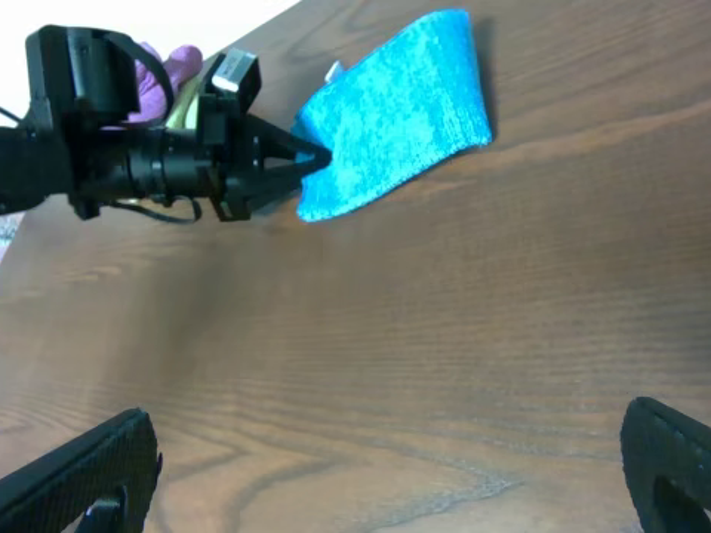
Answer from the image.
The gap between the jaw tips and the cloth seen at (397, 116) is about 29.6 centimeters.
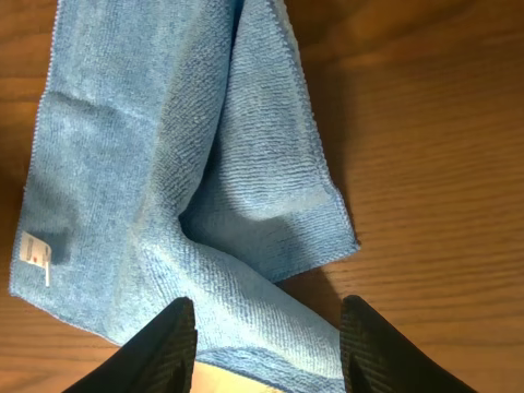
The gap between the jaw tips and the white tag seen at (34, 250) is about 21.1 centimeters.
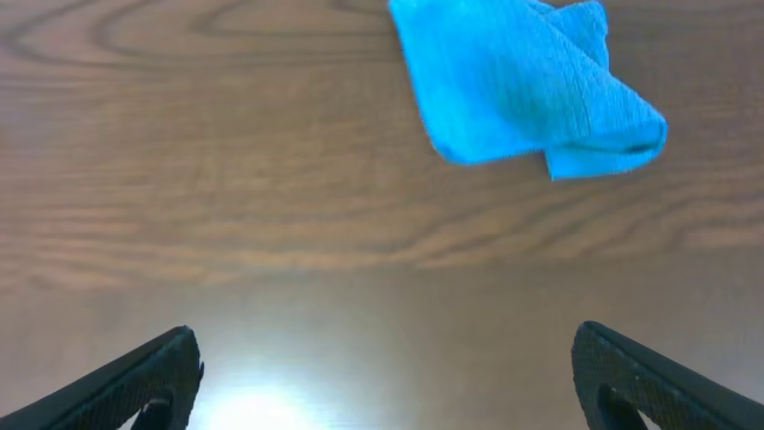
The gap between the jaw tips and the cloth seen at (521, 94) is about 27.9 centimeters.
